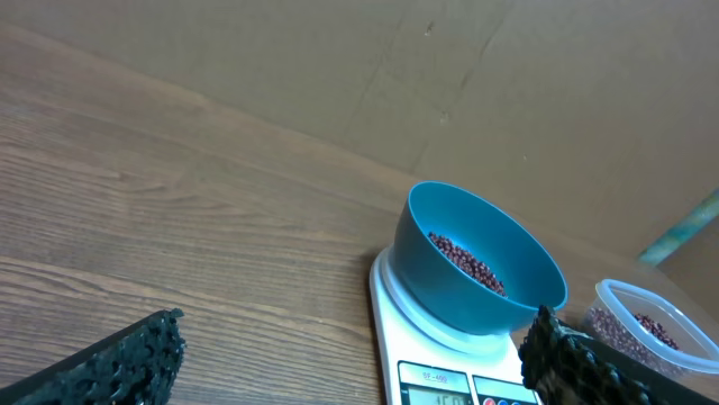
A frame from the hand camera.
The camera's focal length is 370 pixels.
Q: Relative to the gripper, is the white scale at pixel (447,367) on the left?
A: no
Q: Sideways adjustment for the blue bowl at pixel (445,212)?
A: 9.6 cm right, more or less.
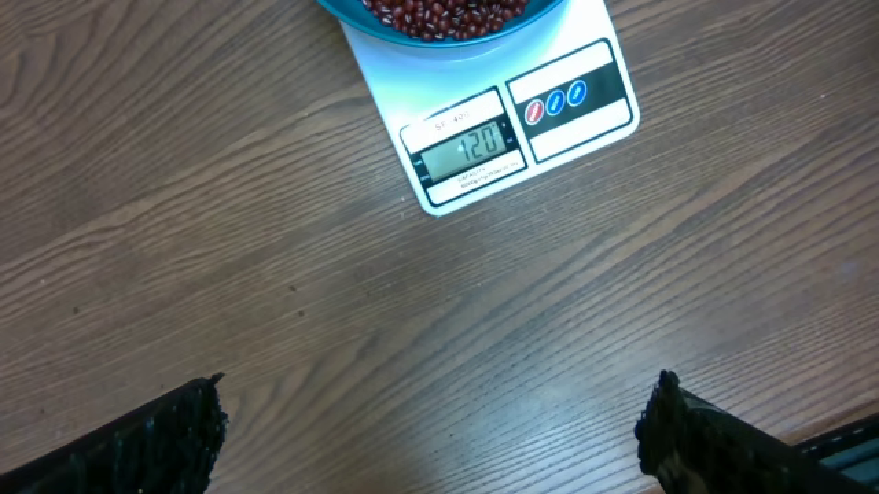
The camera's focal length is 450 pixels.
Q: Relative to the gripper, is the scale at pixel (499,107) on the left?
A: no
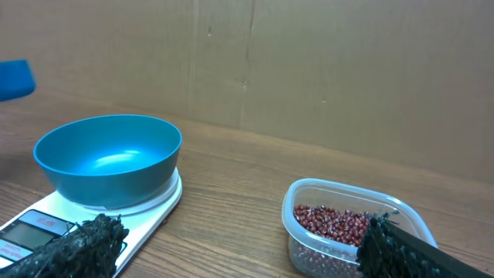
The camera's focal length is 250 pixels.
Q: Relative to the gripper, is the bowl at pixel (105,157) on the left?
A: yes
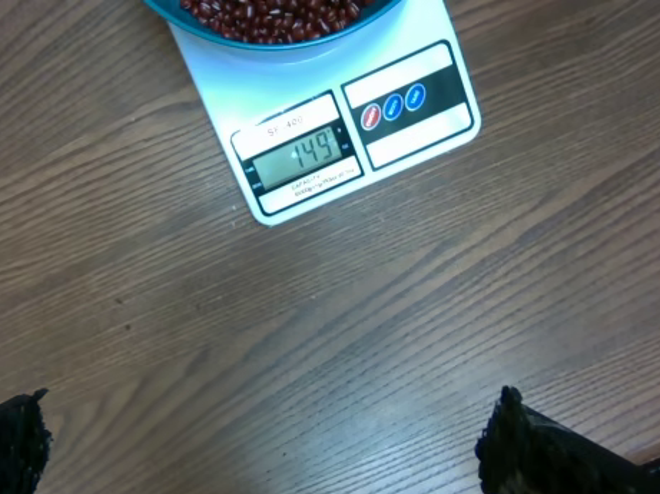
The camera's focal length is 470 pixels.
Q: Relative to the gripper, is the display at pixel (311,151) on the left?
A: no
